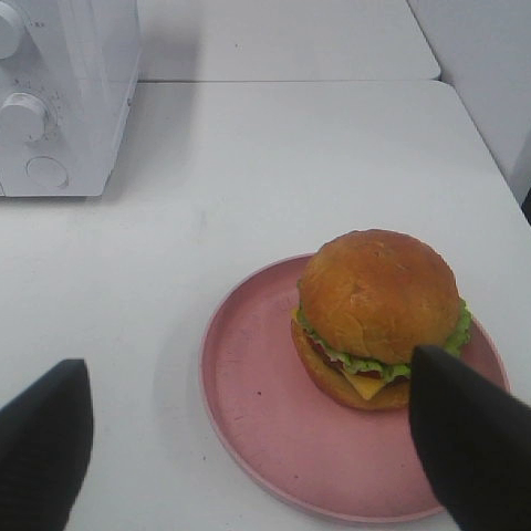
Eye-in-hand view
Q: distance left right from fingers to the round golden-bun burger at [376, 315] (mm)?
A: Right by 79 mm
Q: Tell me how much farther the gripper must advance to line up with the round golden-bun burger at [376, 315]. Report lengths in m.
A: Around 0.200 m
